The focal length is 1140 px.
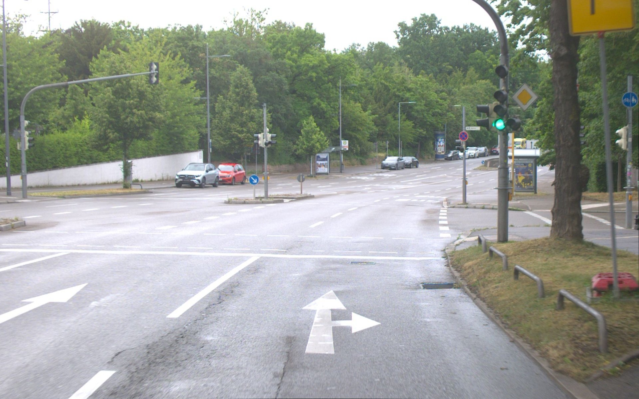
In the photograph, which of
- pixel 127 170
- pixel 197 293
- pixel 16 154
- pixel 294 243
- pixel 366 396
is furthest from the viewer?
pixel 127 170

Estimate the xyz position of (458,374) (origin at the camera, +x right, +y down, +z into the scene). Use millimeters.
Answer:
(1093, 1384, 8857)

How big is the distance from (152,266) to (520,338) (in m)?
8.43

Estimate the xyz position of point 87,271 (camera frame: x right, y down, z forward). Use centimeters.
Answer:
(-335, 111, 1662)

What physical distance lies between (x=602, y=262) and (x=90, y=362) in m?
8.70

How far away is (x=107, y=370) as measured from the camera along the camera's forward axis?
28.8 feet

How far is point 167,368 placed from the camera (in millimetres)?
9075

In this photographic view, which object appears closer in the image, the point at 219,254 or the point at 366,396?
the point at 366,396

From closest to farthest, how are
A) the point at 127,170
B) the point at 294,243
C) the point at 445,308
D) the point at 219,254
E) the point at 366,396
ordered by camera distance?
the point at 366,396 → the point at 445,308 → the point at 219,254 → the point at 294,243 → the point at 127,170

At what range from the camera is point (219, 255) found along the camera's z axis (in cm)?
1990

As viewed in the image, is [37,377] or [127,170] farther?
[127,170]

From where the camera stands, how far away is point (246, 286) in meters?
15.1

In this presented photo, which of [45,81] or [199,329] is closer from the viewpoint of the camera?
[199,329]

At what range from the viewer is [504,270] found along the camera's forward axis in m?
15.4

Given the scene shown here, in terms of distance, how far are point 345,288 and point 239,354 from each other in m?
5.27

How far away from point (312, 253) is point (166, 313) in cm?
929

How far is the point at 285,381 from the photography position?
8445 mm

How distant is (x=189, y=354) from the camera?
980 cm

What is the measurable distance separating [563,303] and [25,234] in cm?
1569

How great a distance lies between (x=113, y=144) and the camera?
216 feet

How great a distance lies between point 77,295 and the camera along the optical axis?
13661 millimetres

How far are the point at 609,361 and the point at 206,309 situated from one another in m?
5.05

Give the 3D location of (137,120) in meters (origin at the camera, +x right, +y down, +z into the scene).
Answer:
(-10.25, -4.28, 65.09)
